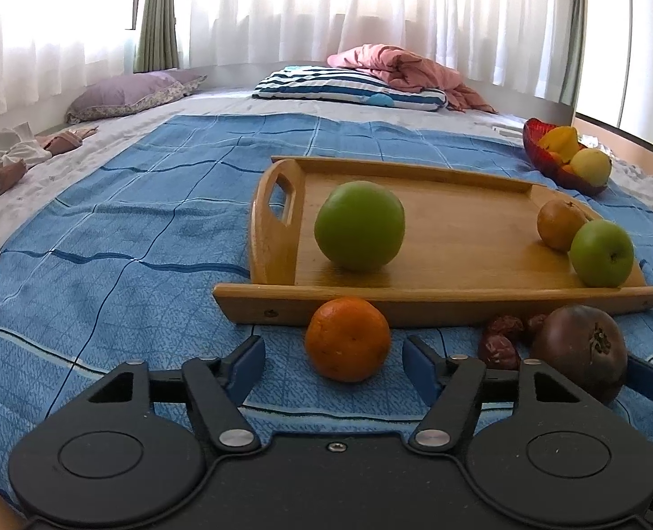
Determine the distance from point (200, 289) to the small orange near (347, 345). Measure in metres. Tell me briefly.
About 0.115m apart.
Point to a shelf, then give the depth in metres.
This image doesn't seem to have a shelf in it.
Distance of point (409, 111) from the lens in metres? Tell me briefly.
1.015m, roughly.
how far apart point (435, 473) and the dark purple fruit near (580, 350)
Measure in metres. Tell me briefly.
Roughly 0.133m in a straight line.
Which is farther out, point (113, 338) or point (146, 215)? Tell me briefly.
Point (146, 215) is further.
